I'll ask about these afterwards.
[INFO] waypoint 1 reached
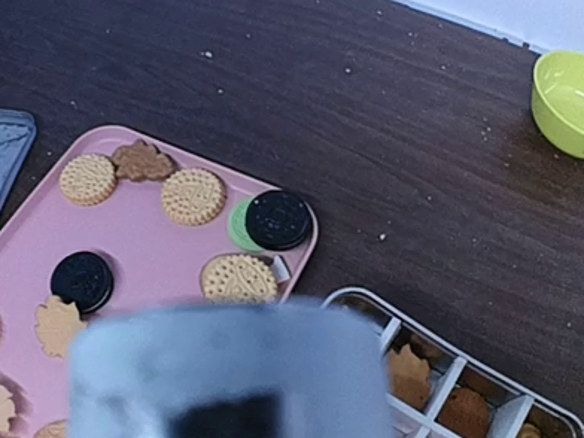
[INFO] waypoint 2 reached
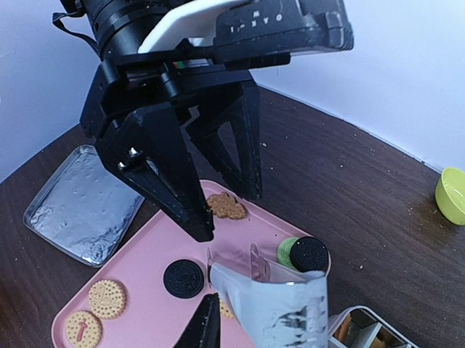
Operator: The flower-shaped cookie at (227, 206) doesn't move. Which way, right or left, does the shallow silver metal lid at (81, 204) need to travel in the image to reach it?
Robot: Right
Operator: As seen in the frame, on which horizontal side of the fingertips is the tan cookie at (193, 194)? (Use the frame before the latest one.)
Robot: Left
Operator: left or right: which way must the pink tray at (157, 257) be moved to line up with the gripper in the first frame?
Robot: Right
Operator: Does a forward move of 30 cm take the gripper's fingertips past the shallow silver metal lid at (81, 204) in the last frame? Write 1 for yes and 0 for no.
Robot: 1
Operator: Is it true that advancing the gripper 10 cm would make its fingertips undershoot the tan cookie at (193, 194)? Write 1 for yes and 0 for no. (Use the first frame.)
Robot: 1
